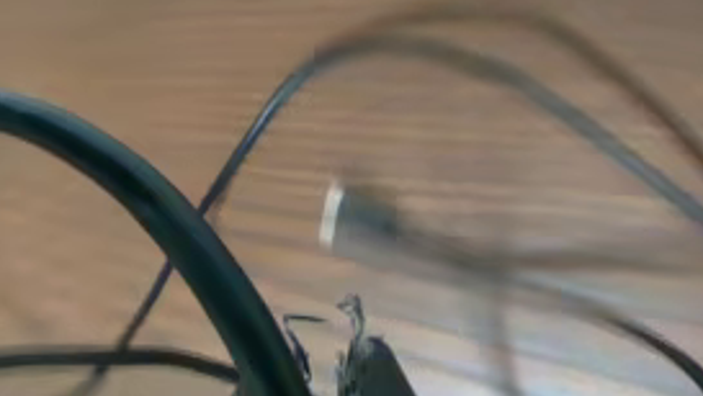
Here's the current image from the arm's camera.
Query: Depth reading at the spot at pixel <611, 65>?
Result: 304 mm.
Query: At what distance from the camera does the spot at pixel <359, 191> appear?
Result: 347 mm.
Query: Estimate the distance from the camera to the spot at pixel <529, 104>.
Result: 317 mm.
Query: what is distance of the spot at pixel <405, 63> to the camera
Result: 337 mm.
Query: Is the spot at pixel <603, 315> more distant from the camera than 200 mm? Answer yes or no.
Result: Yes.
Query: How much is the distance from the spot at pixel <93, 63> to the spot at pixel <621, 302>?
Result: 268 mm.
